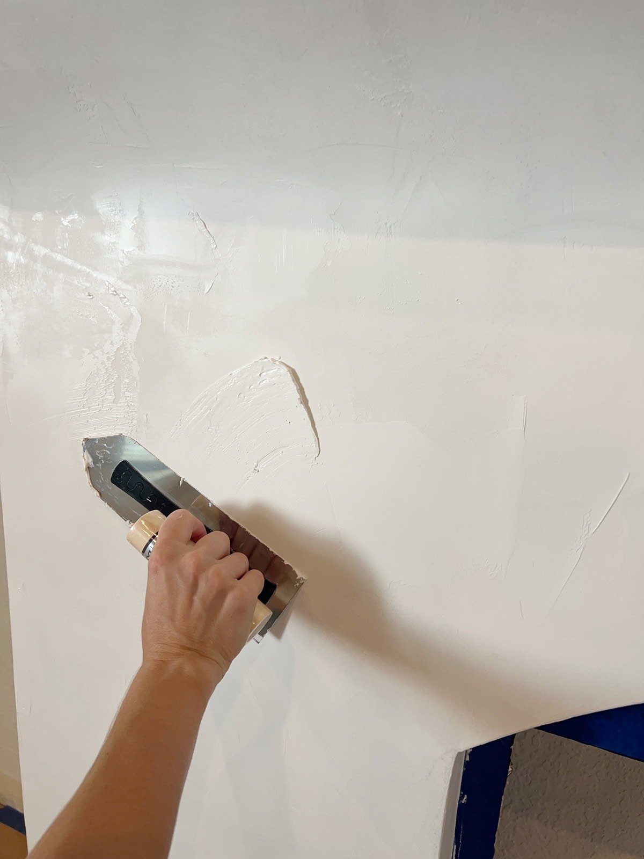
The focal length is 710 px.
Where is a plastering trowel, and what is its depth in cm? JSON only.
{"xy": [170, 494], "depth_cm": 60.6}
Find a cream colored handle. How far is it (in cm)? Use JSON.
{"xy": [148, 543], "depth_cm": 56.8}
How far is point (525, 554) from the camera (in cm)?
49.3
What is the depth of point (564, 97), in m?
0.438
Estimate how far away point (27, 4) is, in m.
0.539
